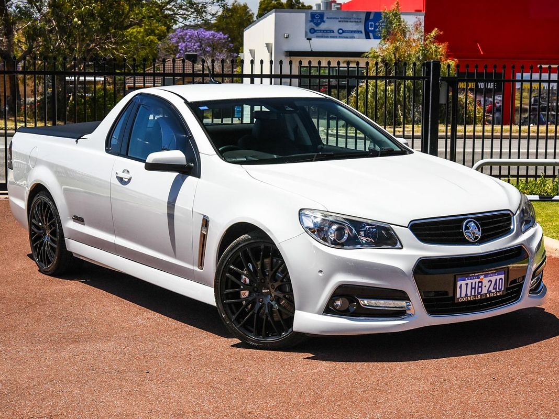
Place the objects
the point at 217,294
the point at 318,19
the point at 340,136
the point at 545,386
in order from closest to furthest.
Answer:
the point at 545,386, the point at 217,294, the point at 340,136, the point at 318,19

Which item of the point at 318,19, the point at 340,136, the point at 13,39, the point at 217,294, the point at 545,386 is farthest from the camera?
the point at 318,19

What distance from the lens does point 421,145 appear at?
11.7 meters

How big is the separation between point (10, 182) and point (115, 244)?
2.07 m

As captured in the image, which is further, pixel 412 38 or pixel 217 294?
pixel 412 38

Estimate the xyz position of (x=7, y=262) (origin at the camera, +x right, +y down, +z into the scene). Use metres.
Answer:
(-2.52, 0.49, 7.95)

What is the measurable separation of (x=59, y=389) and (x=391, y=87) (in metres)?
22.4

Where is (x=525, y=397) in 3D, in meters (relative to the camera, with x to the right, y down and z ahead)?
(1.27, 0.97, 4.44)

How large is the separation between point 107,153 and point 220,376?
259cm

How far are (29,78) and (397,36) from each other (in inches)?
613

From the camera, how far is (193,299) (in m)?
6.67

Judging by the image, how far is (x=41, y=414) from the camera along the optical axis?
419 cm

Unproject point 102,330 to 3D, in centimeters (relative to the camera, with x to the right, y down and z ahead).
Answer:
(-118, 81, 574)

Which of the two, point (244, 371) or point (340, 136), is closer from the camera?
point (244, 371)

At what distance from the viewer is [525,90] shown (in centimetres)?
4251

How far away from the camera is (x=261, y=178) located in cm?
543

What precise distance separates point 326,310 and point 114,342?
142 cm

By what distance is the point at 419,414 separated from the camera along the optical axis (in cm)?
419

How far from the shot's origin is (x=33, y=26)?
32606 millimetres

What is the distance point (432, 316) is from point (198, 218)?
165 cm

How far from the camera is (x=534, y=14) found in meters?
42.1

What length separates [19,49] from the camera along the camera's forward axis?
3606cm

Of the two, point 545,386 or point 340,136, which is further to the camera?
point 340,136
